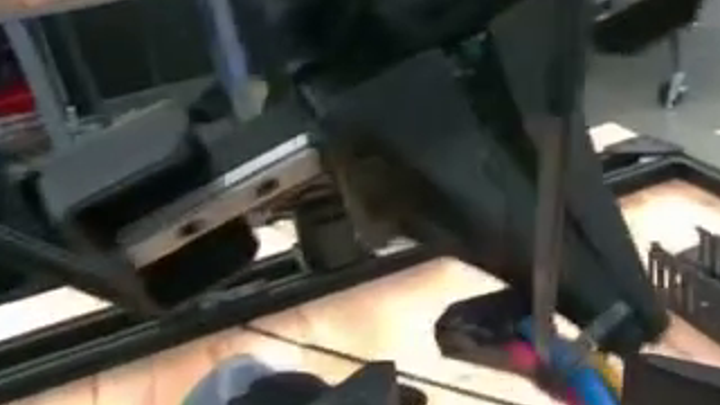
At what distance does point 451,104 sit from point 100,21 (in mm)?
3352

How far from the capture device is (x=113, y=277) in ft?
0.569

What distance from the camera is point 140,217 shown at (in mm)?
172

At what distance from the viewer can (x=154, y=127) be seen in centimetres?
16.2

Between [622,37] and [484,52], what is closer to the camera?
[484,52]

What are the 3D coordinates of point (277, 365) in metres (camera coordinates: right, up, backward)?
(-0.064, -0.129, -0.578)

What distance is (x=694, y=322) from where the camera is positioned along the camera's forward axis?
1.661 ft

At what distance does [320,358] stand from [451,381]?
11.4 centimetres

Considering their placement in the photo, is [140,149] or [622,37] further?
[622,37]

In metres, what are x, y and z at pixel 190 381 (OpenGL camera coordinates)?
(-0.132, -0.142, -0.582)

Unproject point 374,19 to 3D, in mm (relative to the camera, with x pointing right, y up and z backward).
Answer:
(4, 40, -164)

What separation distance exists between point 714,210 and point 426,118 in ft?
1.942

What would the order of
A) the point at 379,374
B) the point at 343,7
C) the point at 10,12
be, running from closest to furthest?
the point at 379,374, the point at 343,7, the point at 10,12

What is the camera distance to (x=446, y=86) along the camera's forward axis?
0.158m

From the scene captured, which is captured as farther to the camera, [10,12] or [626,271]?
[10,12]

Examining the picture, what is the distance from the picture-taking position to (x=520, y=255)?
0.156 m

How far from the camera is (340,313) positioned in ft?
2.055

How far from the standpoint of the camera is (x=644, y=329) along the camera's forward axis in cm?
14.4

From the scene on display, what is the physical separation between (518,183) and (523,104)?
18 mm

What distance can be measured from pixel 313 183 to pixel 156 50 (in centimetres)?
331.3

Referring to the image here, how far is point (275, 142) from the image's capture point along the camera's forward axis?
0.179 metres

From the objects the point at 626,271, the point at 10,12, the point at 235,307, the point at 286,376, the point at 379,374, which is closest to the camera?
the point at 379,374
